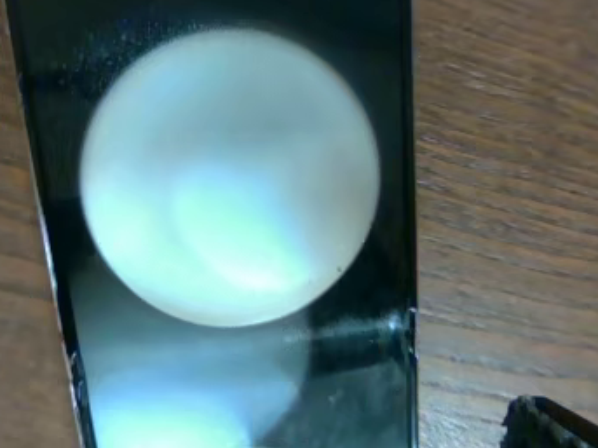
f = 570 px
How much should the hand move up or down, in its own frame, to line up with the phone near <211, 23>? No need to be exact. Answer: The gripper should go 6 centimetres up.
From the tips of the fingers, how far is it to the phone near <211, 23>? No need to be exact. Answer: 7 centimetres from the fingertips.
